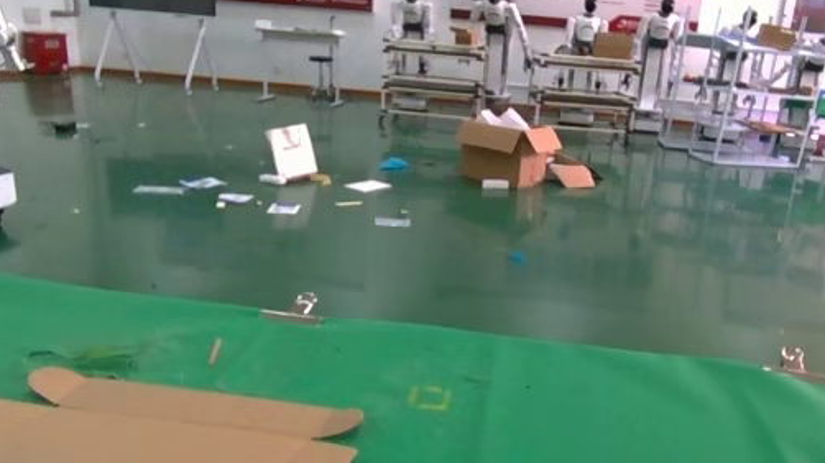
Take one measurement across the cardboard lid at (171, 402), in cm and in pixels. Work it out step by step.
Physical size ≈ 30.0 cm
Edge pixels: (28, 382), (353, 428)
Size in the image = √((353 − 28)² + (428 − 382)²) = 328 px
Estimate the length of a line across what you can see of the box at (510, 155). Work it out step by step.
Physical size ≈ 59.1 cm
Edge pixels: (461, 151), (547, 159)
Size in the image = √((547 − 461)² + (159 − 151)²) = 86 px
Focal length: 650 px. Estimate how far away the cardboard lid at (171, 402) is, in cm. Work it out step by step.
Depth = focal length × physical size ÷ size in the image = 650 × 30.0 ÷ 328 = 59.5 cm
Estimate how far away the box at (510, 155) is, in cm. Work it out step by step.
Depth = focal length × physical size ÷ size in the image = 650 × 59.1 ÷ 86 = 446.7 cm
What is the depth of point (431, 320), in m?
2.58
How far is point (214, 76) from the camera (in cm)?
602.6
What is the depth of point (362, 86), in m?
6.02
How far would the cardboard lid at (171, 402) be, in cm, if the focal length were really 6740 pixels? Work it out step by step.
Depth = focal length × physical size ÷ size in the image = 6740 × 30.0 ÷ 328 = 616.5 cm
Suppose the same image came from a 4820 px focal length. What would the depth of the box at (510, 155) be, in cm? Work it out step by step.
Depth = focal length × physical size ÷ size in the image = 4820 × 59.1 ÷ 86 = 3312.3 cm
